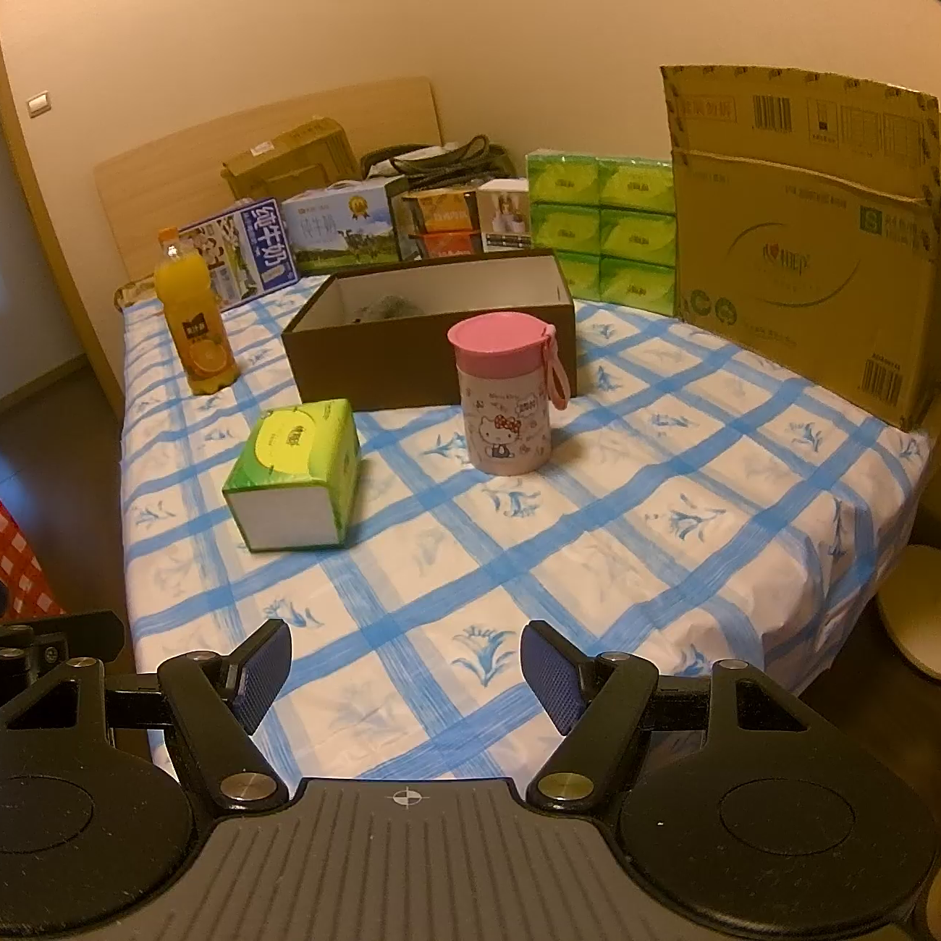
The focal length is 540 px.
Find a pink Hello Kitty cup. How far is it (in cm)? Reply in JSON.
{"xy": [509, 367], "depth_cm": 45.6}
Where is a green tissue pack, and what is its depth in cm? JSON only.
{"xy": [289, 491], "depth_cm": 45.1}
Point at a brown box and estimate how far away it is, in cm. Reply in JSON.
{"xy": [349, 354], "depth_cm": 61.5}
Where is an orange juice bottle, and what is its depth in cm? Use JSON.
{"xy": [188, 299], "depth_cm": 72.9}
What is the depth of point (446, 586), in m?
0.433
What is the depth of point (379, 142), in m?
1.794
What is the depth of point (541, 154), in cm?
74.7
